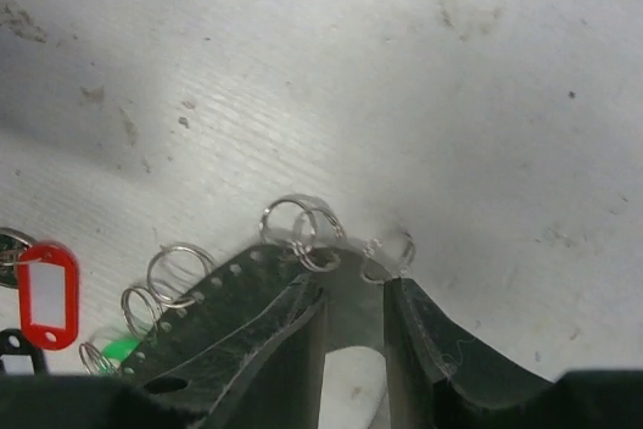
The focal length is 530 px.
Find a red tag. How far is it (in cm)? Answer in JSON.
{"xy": [46, 266], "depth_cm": 20.8}
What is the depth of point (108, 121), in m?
0.188
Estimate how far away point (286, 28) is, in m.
0.174
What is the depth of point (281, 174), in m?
0.191
